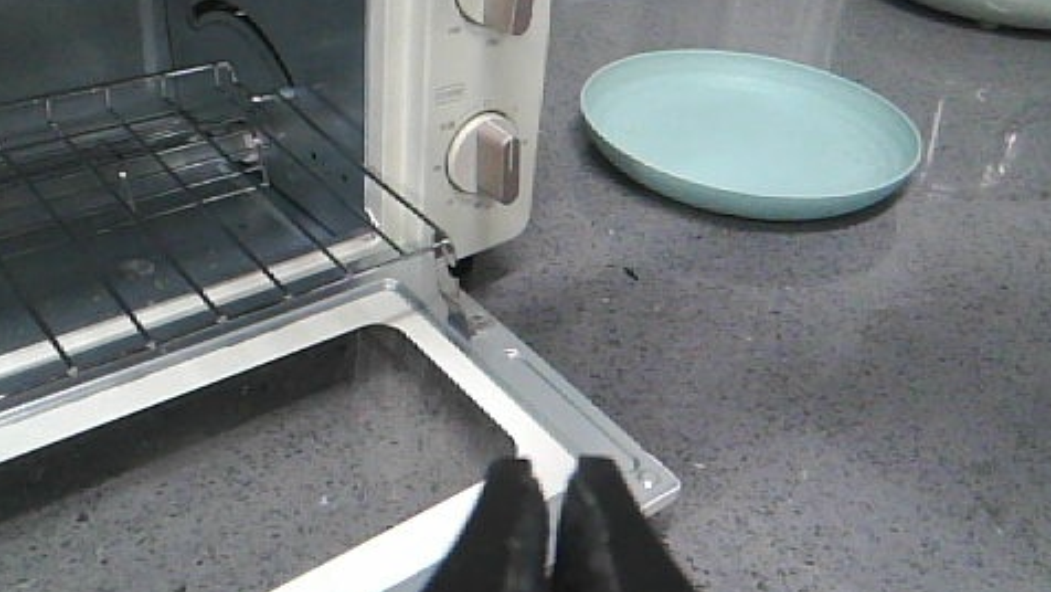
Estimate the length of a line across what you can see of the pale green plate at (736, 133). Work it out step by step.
Actual size ≈ 19.3 cm
Opposite edges: (581, 105), (914, 165)
Size in pixels = √((914 − 581)² + (165 − 105)²) = 338 px
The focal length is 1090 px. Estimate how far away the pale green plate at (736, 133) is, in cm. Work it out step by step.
Depth = focal length × actual size ÷ size in pixels = 1090 × 19.3 ÷ 338 = 62.2 cm
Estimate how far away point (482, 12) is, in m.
0.412
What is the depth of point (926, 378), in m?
0.475
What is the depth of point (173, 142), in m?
0.534
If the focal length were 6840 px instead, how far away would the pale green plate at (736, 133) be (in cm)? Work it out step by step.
Depth = focal length × actual size ÷ size in pixels = 6840 × 19.3 ÷ 338 = 390.6 cm
